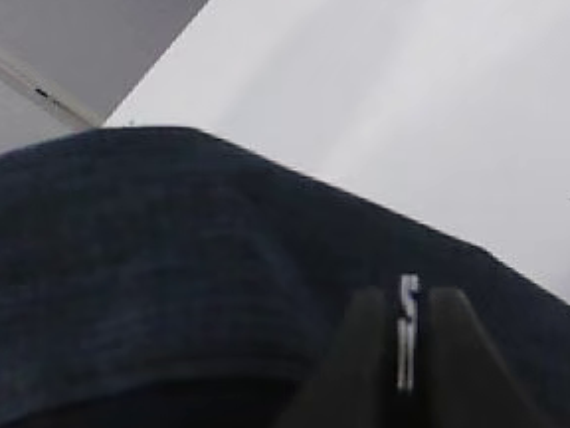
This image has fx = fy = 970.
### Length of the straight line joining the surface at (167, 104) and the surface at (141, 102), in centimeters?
5.2 centimeters

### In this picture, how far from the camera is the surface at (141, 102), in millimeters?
766 millimeters

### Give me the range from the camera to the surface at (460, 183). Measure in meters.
0.395 meters

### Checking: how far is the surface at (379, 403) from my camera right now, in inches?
3.7 inches

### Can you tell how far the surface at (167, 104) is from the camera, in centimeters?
72.1 centimeters

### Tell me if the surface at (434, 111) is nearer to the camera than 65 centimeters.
yes

